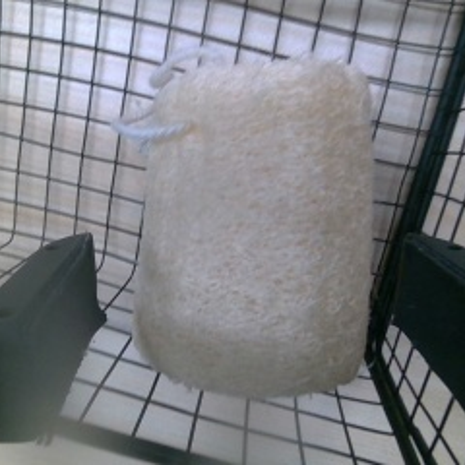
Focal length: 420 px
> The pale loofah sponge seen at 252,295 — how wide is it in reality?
5.6 cm
